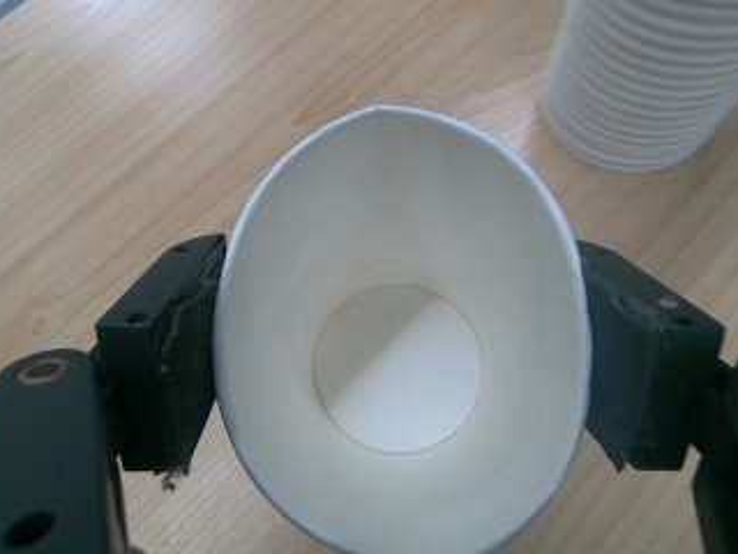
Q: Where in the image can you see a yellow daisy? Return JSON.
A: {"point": null}
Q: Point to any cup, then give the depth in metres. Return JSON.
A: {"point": [402, 335], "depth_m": 0.150}
